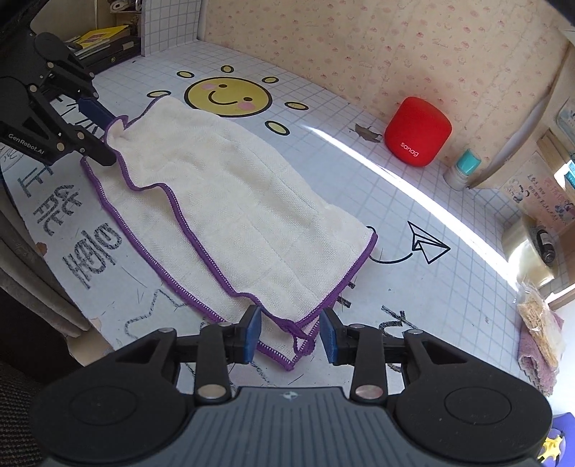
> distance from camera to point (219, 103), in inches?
11.6 inches
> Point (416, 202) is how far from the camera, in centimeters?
29.0 centimeters
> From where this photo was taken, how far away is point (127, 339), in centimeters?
14.8 centimeters
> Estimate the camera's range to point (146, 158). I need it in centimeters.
21.8 centimeters
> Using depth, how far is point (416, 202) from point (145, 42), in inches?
20.1 inches
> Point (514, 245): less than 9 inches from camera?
no
